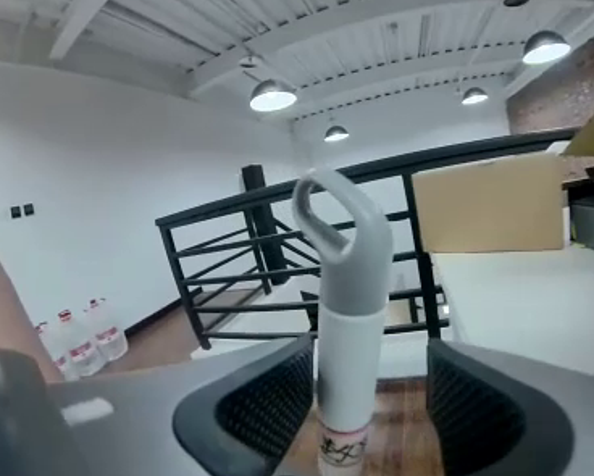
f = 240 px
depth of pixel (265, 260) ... 2.43 metres
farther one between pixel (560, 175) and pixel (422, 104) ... pixel (422, 104)
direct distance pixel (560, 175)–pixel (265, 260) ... 2.35 metres
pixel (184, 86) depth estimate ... 3.13 metres
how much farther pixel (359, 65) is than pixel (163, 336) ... 1.34 metres
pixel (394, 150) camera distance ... 5.29 metres
